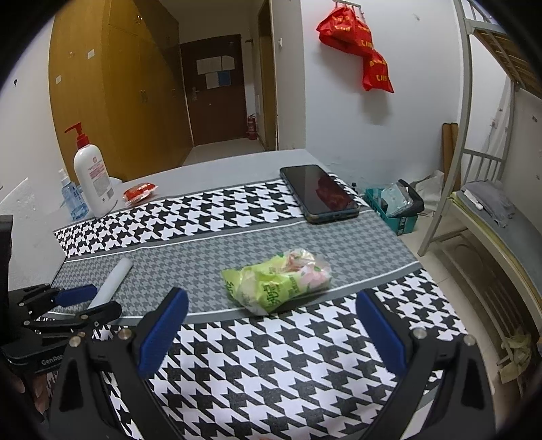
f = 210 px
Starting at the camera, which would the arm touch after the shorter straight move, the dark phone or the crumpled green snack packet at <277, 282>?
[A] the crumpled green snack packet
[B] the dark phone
A
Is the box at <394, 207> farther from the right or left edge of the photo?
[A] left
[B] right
A
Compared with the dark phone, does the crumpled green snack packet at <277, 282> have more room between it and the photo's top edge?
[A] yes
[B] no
A
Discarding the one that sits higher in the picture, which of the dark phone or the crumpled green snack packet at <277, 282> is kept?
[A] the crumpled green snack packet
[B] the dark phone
A
